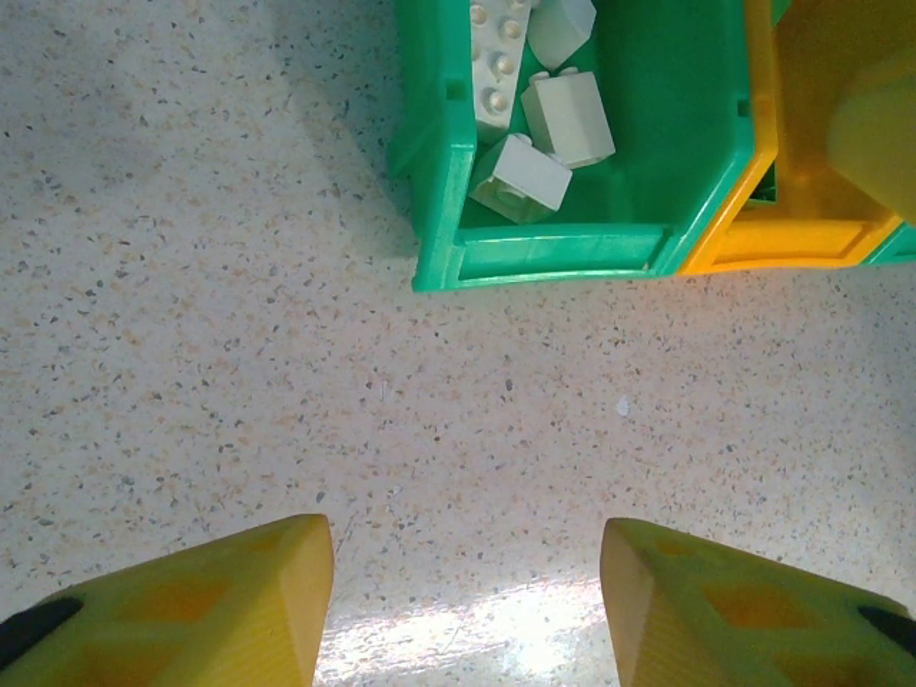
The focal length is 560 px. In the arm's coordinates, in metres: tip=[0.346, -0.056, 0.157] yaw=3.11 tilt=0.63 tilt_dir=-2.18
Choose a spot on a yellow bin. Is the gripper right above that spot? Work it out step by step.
Yellow bin: pixel (822, 222)
Spot straight below the gripper: (336, 441)
Error right in the picture ≈ 0.216 m
Error up in the picture ≈ 0.100 m
Picture right, in the arm's axes = (cos(yaw), sin(yaw)) = (cos(3.11), sin(3.11)) = (-1.000, 0.032)
Picture up, in the arm's axes = (-sin(yaw), cos(yaw)) = (-0.032, -1.000)
Move = error right × picture right + error up × picture up = 0.216 × (-1.000, 0.032) + 0.100 × (-0.032, -1.000) = (-0.219, -0.093) m
New position = tip + move = (0.346, -0.056) + (-0.219, -0.093) = (0.127, -0.149) m
Length of the move = √((-0.219)² + (-0.093)²) = 0.238 m
Lined up (within 0.02 m)? 0.238 ≥ 0.02, so no
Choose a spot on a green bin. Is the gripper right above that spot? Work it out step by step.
Green bin: pixel (666, 60)
Spot straight below the gripper: (336, 441)
Error right in the picture ≈ 0.121 m
Error up in the picture ≈ 0.156 m
Picture right, in the arm's axes = (cos(yaw), sin(yaw)) = (cos(3.11), sin(3.11)) = (-1.000, 0.032)
Picture up, in the arm's axes = (-sin(yaw), cos(yaw)) = (-0.032, -1.000)
Move = error right × picture right + error up × picture up = 0.121 × (-1.000, 0.032) + 0.156 × (-0.032, -1.000) = (-0.126, -0.152) m
New position = tip + move = (0.346, -0.056) + (-0.126, -0.152) = (0.220, -0.208) m
Length of the move = √((-0.126)² + (-0.152)²) = 0.197 m
Lined up (within 0.02 m)? 0.197 ≥ 0.02, so no
